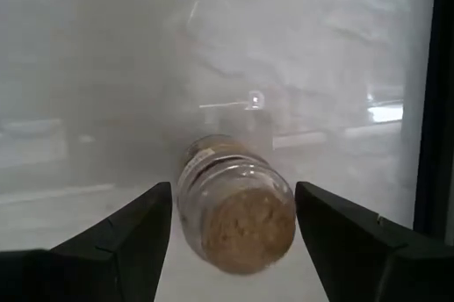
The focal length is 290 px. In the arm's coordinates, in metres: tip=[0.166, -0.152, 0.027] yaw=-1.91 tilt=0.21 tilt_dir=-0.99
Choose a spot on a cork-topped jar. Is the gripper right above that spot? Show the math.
Cork-topped jar: at (234, 193)
Where the gripper would land: (237, 193)
Gap right in the picture ≈ -0.005 m
Gap up in the picture ≈ 0.007 m
Picture right, in the arm's axes = (cos(yaw), sin(yaw)) = (cos(-1.91), sin(-1.91)) = (-0.333, -0.943)
Picture up, in the arm's axes = (-sin(yaw), cos(yaw)) = (0.943, -0.333)
Move = gap right × picture right + gap up × picture up = -0.005 × (-0.333, -0.943) + 0.007 × (0.943, -0.333) = (0.008, 0.002) m
Target = tip + move = (0.166, -0.152) + (0.008, 0.002) = (0.174, -0.150) m
Distance to move = √(0.008² + 0.002²) = 0.008 m
Lined up (within 0.02 m)? 0.008 < 0.02, so yes
